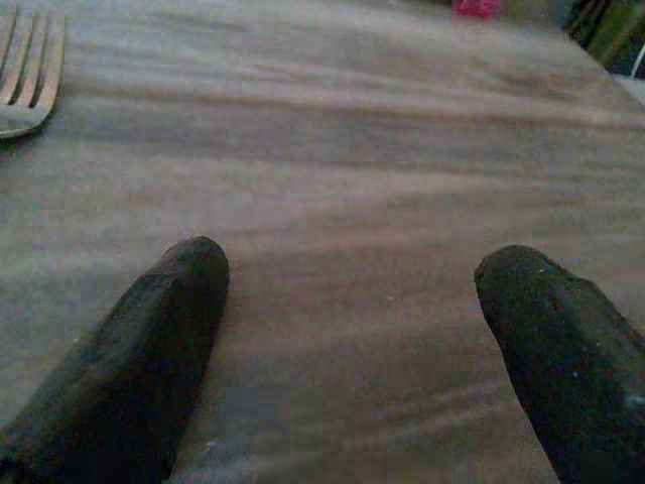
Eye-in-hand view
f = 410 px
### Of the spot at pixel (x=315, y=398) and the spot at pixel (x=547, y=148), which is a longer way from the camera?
The spot at pixel (x=547, y=148) is further.

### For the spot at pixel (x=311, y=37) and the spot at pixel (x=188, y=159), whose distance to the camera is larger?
The spot at pixel (x=311, y=37), I'd say.

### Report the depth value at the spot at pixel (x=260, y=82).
Maybe 0.166 metres.

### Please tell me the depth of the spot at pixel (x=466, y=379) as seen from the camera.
It's 0.098 metres away.

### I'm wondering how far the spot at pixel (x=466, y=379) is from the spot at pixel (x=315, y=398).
They're about 0.038 metres apart.

